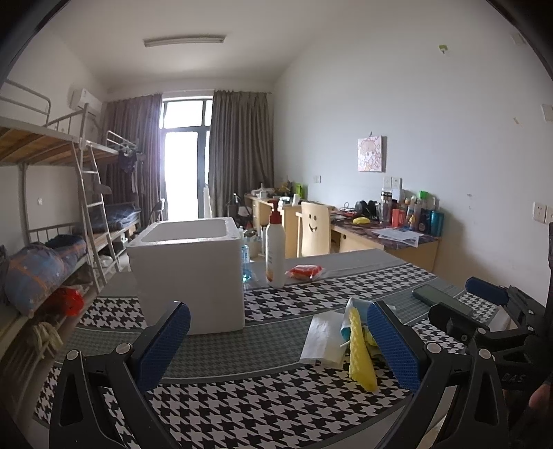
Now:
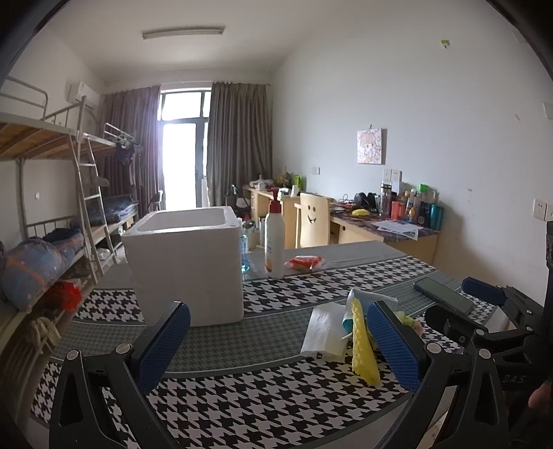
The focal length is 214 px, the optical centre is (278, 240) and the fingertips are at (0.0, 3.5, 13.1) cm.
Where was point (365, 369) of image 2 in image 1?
[362, 375]
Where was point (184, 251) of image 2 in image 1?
[186, 261]
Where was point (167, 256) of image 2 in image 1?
[170, 266]
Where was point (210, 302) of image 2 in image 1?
[213, 310]
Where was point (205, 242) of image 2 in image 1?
[207, 253]
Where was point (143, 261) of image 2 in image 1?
[147, 270]
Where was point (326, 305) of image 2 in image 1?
[325, 313]
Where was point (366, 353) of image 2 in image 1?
[363, 360]
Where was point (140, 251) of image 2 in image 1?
[144, 262]
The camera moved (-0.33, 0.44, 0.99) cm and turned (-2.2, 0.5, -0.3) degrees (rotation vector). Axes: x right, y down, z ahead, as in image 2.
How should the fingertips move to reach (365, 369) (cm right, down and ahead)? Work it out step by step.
In image 1: (362, 375)
Lens distortion: too large to triangulate
Depth ≈ 18.3 cm
Right of the camera ≈ 9.3 cm
Down from the camera ≈ 13.7 cm
From the fingertips = (right, down, depth) - fingertips = (9.3, 13.7, 18.3) - (0.0, 3.5, 13.1) = (9.3, 10.2, 5.2) cm
Between the fingers? no
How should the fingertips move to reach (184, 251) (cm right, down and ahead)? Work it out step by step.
In image 1: (186, 261)
Lens distortion: small
Without the rotation = (186, 261) rotated by (2.2, -0.5, 0.3) degrees = (184, 252)
Parallax in y = 252 - 251 = 1 px, too small to triangulate
Depth ≈ 26.5 cm
Right of the camera ≈ -12.5 cm
Down from the camera ≈ 1.4 cm
From the fingertips = (right, down, depth) - fingertips = (-12.5, 1.4, 26.5) - (0.0, 3.5, 13.1) = (-12.5, -2.1, 13.4) cm
Between the fingers? no
